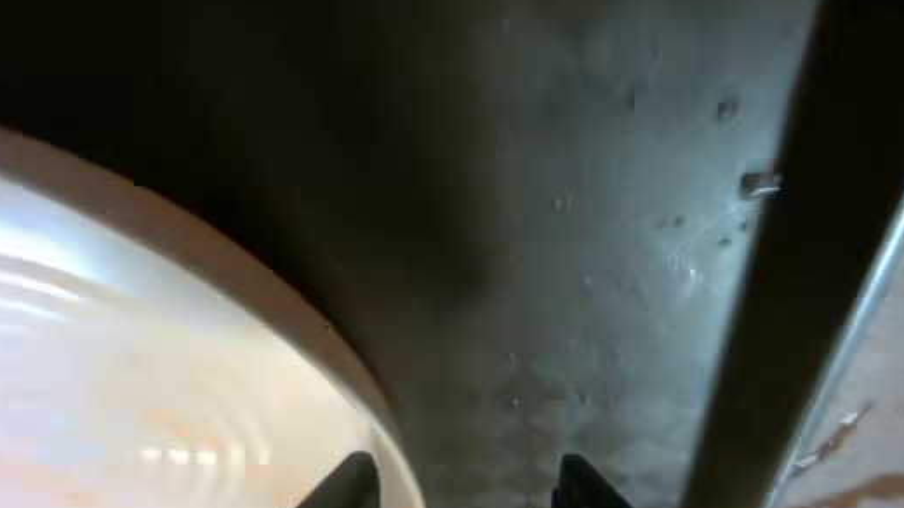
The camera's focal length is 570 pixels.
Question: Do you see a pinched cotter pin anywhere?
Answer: No

Question: Does the plate at (119, 397) lie closer than 10 cm to the tips of the claw?
Answer: Yes

